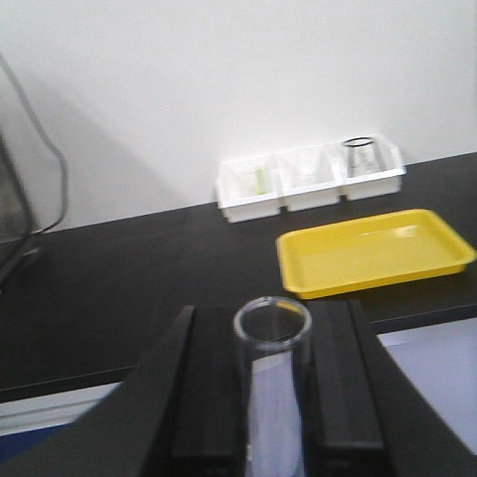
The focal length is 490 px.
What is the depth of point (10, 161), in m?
1.245
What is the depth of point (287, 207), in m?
1.286
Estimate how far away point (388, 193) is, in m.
1.260
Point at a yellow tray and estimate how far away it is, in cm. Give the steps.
Location: (378, 250)
Edges: (281, 268), (459, 236)
Span in the image = √((459 − 281)² + (268 − 236)²) = 181 px
Real span ≈ 33.2 cm
Depth = focal length × real span / span in the image = 490 × 33.2 / 181 = 89.9 cm
